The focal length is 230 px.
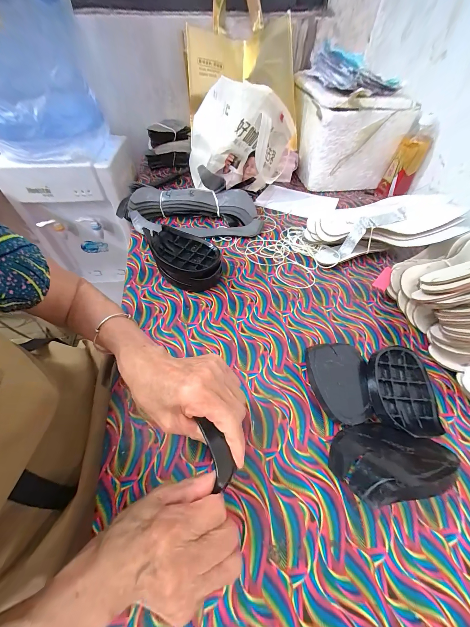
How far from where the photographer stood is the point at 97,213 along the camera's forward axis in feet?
2.183

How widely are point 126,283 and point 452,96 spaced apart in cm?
87.4

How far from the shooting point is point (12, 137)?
50.7 cm

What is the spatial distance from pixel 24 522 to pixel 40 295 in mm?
264

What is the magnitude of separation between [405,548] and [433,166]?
2.705 feet

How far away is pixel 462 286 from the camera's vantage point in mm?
324

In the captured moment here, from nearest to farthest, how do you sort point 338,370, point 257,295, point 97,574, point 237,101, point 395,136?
point 97,574 → point 338,370 → point 257,295 → point 237,101 → point 395,136

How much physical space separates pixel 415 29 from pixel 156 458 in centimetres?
128.1

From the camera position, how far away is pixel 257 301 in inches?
16.74

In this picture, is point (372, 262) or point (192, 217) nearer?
point (372, 262)

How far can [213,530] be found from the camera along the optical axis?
183 mm

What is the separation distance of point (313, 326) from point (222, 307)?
0.162m

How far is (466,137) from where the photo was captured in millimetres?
549

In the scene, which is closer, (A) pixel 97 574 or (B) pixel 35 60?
(A) pixel 97 574

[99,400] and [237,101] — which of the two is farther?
[237,101]

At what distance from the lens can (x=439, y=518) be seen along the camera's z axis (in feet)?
0.805

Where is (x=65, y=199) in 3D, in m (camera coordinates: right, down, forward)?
(-0.450, -0.303, 0.616)

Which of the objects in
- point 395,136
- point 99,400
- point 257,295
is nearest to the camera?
point 99,400

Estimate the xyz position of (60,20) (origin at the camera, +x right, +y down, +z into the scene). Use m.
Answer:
(-0.338, -0.566, 0.450)

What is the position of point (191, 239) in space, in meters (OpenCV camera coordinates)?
(-0.083, -0.142, 0.446)

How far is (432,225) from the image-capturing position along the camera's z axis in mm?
477

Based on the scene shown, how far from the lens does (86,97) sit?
0.518 m

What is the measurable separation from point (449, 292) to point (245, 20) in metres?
0.991
